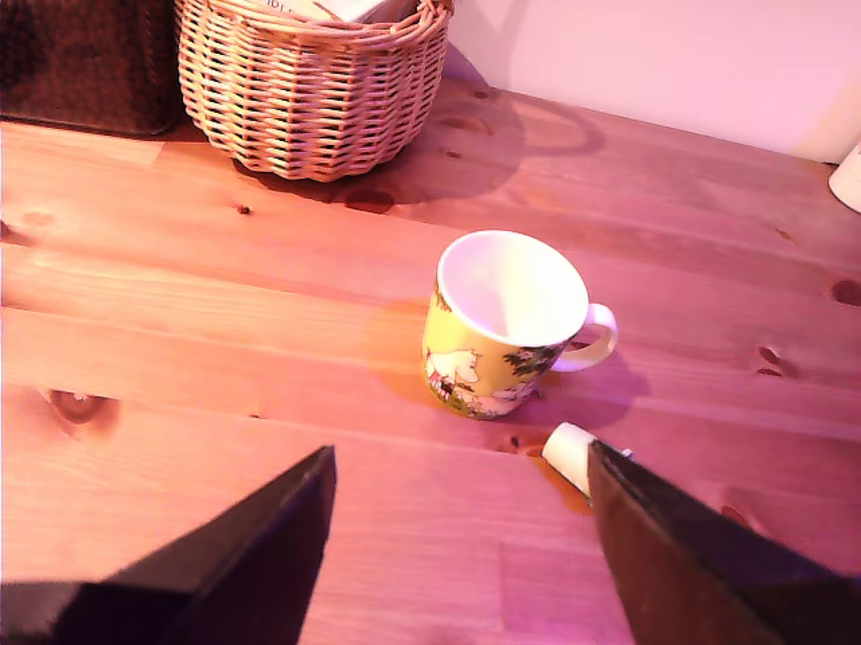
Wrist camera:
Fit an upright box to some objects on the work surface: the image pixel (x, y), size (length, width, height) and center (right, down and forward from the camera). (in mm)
1. yellow mug: [505, 308]; [99, 82, 79]; [44, 10, 348] mm

